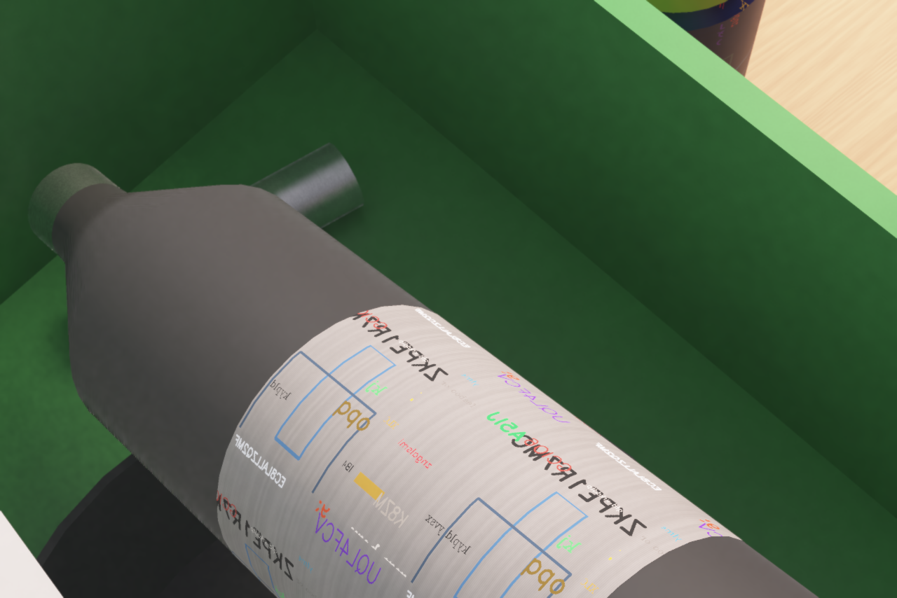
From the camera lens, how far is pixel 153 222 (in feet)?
1.638

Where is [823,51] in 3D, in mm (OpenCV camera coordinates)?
(151, -99, 695)

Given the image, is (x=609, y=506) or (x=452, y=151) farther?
(x=452, y=151)

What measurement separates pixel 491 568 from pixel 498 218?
0.931ft

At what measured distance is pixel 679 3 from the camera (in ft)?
1.852

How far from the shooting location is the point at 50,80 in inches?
22.78

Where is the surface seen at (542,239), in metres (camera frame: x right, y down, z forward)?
(0.036, -0.023, 0.661)

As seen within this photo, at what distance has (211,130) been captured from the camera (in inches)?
26.86

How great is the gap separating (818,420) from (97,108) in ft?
0.907

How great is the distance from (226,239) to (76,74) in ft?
0.434

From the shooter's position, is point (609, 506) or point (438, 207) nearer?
point (609, 506)

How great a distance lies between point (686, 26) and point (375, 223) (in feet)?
0.502

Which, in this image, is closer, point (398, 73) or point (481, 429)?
point (481, 429)

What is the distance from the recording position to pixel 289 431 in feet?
1.447

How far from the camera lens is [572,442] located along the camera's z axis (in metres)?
0.426

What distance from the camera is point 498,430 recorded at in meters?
0.424

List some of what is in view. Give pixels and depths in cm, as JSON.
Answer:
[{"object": "bottle", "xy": [351, 416], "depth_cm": 43.5}]

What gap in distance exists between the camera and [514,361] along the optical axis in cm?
64.1
